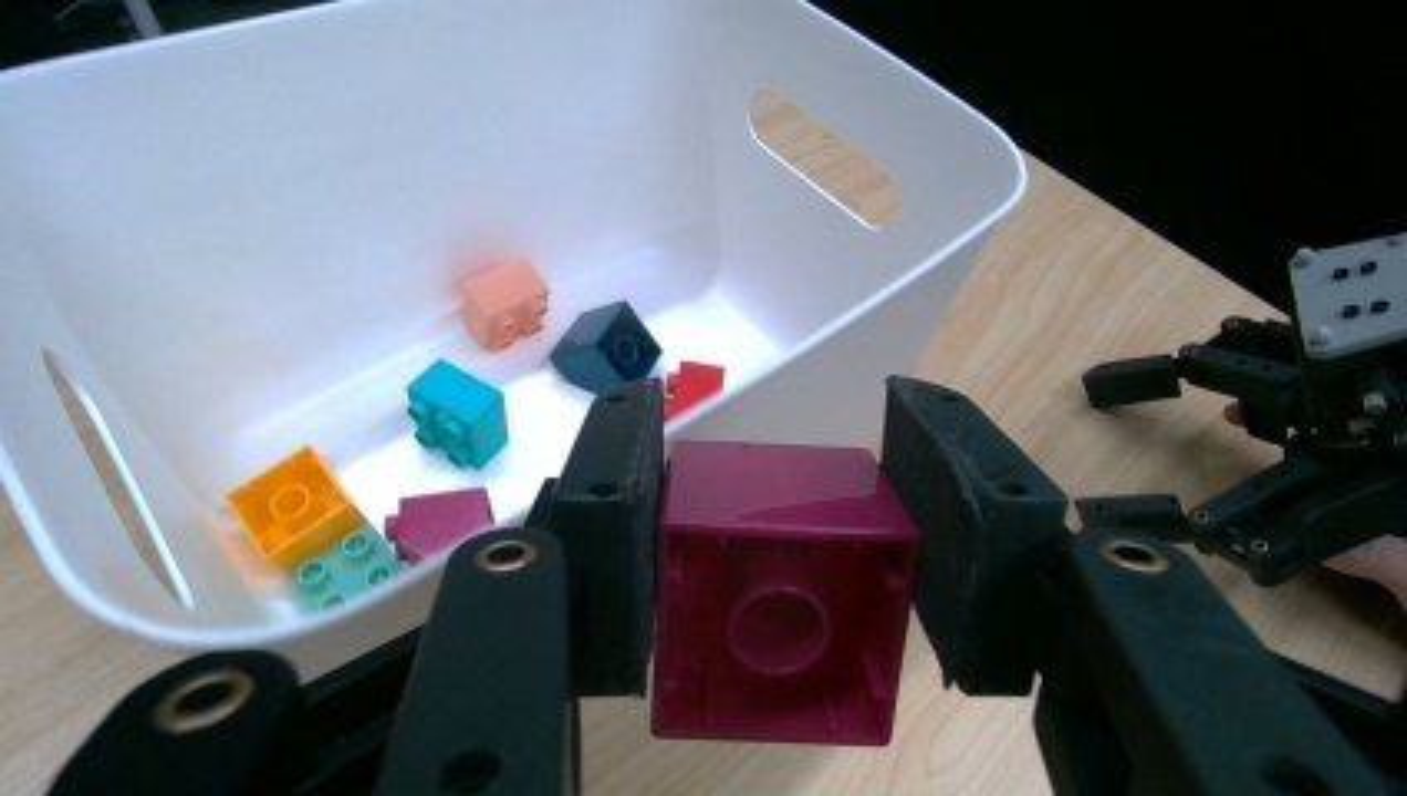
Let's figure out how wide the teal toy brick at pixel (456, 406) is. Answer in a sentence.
In reality, the teal toy brick at pixel (456, 406) is 4.3 cm wide.

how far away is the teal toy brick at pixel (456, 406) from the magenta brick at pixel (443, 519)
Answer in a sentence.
The segment joining the magenta brick at pixel (443, 519) and the teal toy brick at pixel (456, 406) has a length of 4.3 cm.

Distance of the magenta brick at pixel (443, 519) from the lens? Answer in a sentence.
The distance from the camera to the magenta brick at pixel (443, 519) is 24.9 cm.

